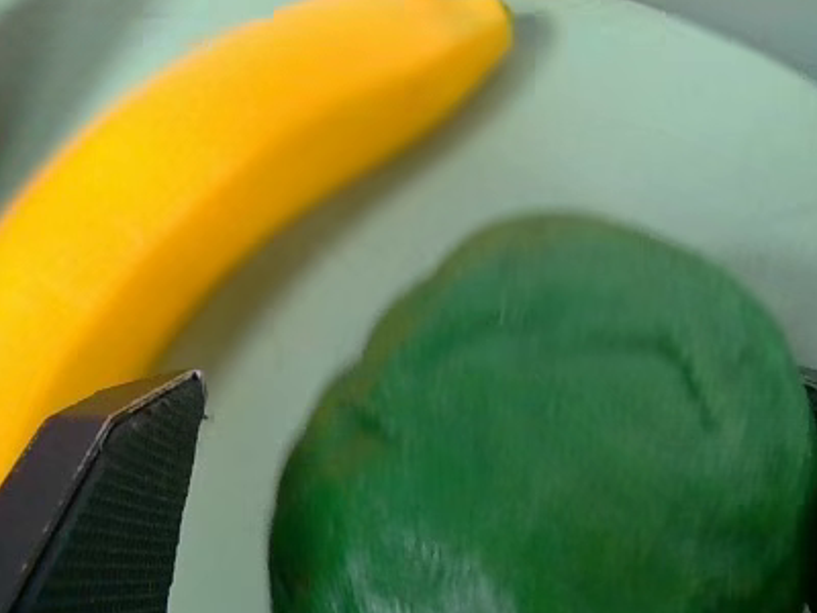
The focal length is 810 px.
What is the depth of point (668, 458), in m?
0.07
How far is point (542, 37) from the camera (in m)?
0.15
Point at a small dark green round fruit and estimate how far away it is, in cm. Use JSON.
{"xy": [548, 483], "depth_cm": 7.0}
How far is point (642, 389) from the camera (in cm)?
7.5
